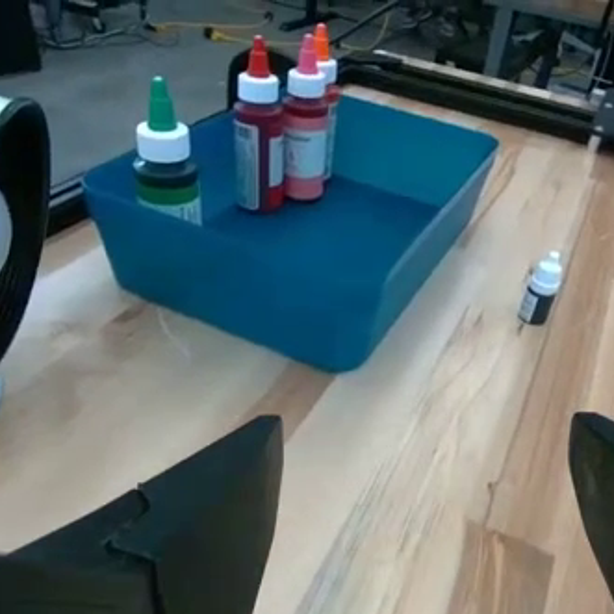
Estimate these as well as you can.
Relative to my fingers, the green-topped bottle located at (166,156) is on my left.
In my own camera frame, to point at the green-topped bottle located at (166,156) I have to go up.
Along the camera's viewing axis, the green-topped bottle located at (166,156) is 13 in out.
